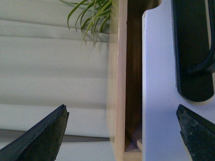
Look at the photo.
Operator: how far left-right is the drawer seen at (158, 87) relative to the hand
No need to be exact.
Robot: right: 3 centimeters
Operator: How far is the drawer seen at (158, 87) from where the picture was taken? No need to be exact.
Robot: ~10 centimeters
